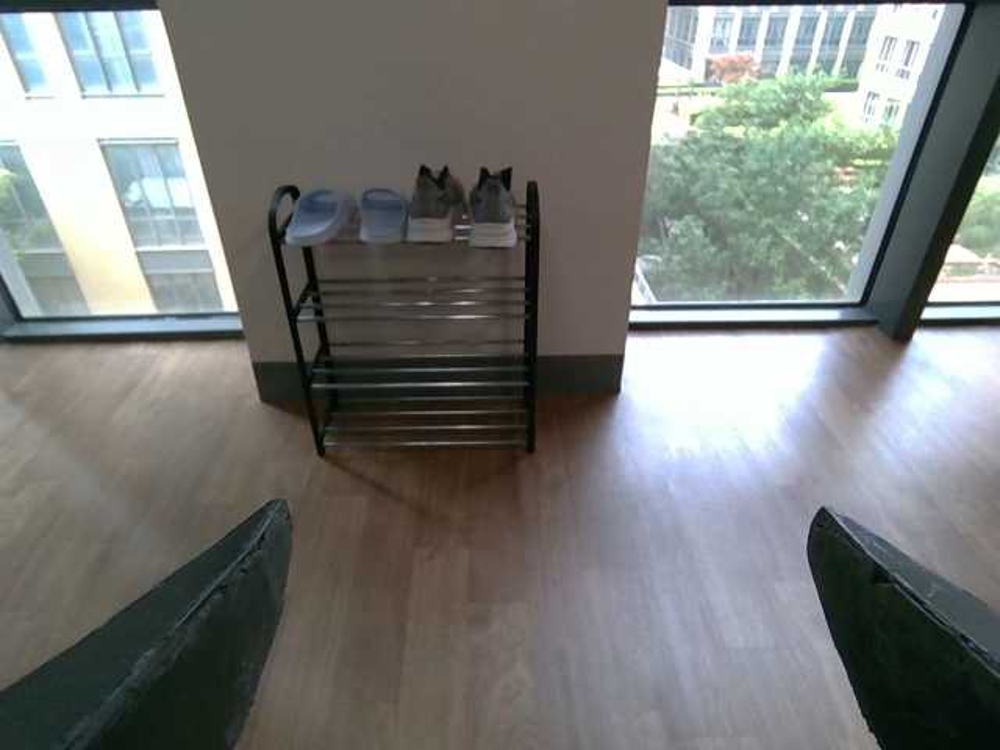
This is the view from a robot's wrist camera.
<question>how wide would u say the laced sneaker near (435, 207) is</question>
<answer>108 millimeters.</answer>
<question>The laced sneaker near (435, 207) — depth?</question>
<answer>1195 millimeters.</answer>
